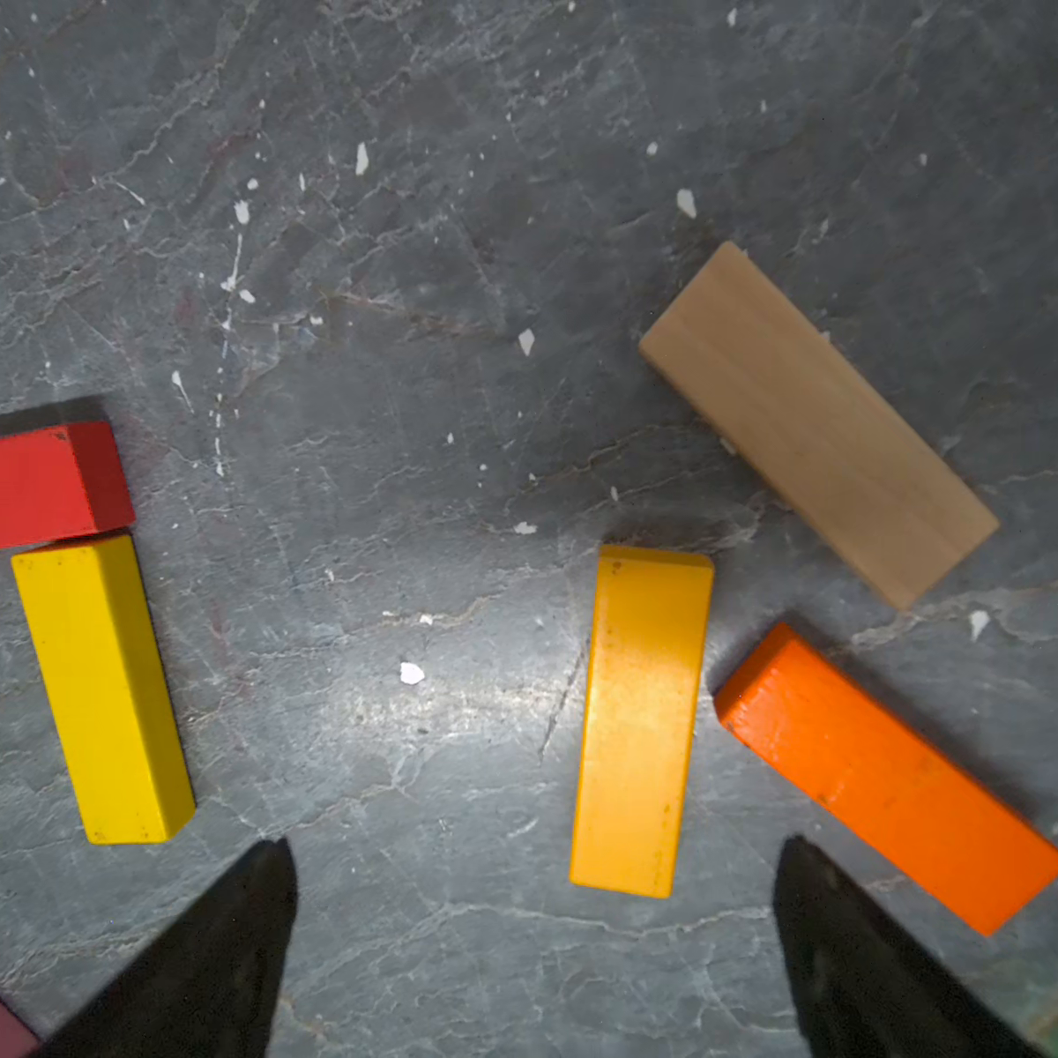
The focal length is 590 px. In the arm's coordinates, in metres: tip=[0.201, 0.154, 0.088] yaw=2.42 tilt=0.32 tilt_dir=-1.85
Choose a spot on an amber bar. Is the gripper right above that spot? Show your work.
Amber bar: pixel (643, 723)
Where the gripper would land: (589, 690)
Gap right in the picture ~ 0.014 m
Gap up in the picture ~ -0.007 m
Picture right, in the arm's axes = (cos(yaw), sin(yaw)) = (cos(2.42), sin(2.42)) = (-0.751, 0.661)
Picture up, in the arm's axes = (-sin(yaw), cos(yaw)) = (-0.661, -0.751)
Move = gap right * picture right + gap up * picture up = 0.014 * (-0.751, 0.661) + (-0.007) * (-0.661, -0.751) = (-0.006, 0.015) m
New position = tip + move = (0.201, 0.154) + (-0.006, 0.015) = (0.195, 0.169) m
Distance to move = sqrt((-0.006)**2 + 0.015**2) = 0.016 m
Lined up (within 0.02 m)? 0.016 < 0.02, so yes
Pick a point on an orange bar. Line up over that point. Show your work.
Orange bar: pixel (892, 780)
Where the gripper would land: (589, 690)
Gap right in the picture ~ 0.079 m
Gap up in the picture ~ -0.020 m
Picture right, in the arm's axes = (cos(yaw), sin(yaw)) = (cos(2.42), sin(2.42)) = (-0.751, 0.661)
Picture up, in the arm's axes = (-sin(yaw), cos(yaw)) = (-0.661, -0.751)
Move = gap right * picture right + gap up * picture up = 0.079 * (-0.751, 0.661) + (-0.020) * (-0.661, -0.751) = (-0.046, 0.067) m
New position = tip + move = (0.201, 0.154) + (-0.046, 0.067) = (0.155, 0.221) m
Distance to move = sqrt((-0.046)**2 + 0.067**2) = 0.081 m
Lined up to begin with (within 0.02 m)? 0.081 >= 0.02, so no
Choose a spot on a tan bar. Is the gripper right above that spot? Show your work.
Tan bar: pixel (819, 428)
Where the gripper would land: (589, 690)
Gap right in the picture ~ 0.053 m
Gap up in the picture ~ 0.065 m
Picture right, in the arm's axes = (cos(yaw), sin(yaw)) = (cos(2.42), sin(2.42)) = (-0.751, 0.661)
Picture up, in the arm's axes = (-sin(yaw), cos(yaw)) = (-0.661, -0.751)
Move = gap right * picture right + gap up * picture up = 0.053 * (-0.751, 0.661) + 0.065 * (-0.661, -0.751) = (-0.083, -0.014) m
New position = tip + move = (0.201, 0.154) + (-0.083, -0.014) = (0.118, 0.140) m
Distance to move = sqrt((-0.083)**2 + (-0.014)**2) = 0.084 m
Lined up (within 0.02 m)? 0.084 >= 0.02, so no
